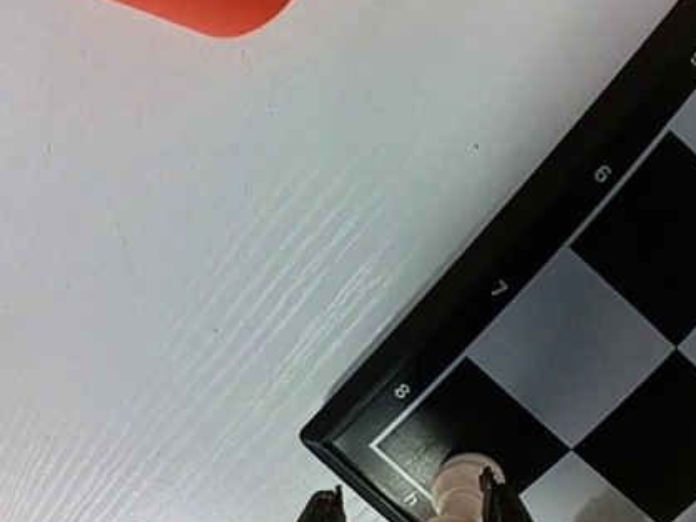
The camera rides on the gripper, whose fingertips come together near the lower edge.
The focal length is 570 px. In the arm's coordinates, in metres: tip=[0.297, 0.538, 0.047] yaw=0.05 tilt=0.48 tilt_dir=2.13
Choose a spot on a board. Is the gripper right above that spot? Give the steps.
Board: pixel (650, 115)
Spot straight below the gripper: (441, 451)
Gap right in the image ~ 0.045 m
Gap up in the image ~ 0.072 m
Image right, in the arm's axes = (cos(yaw), sin(yaw)) = (cos(0.05), sin(0.05)) = (0.999, 0.050)
Image up, in the arm's axes = (-sin(yaw), cos(yaw)) = (-0.050, 0.999)
Move = gap right * image right + gap up * image up = 0.045 * (0.999, 0.050) + 0.072 * (-0.050, 0.999) = (0.041, 0.074) m
Goal = tip + move = (0.297, 0.538) + (0.041, 0.074) = (0.338, 0.612) m
Length of the move = sqrt(0.041**2 + 0.074**2) = 0.085 m
Lined up (within 0.02 m)? 0.085 >= 0.02, so no
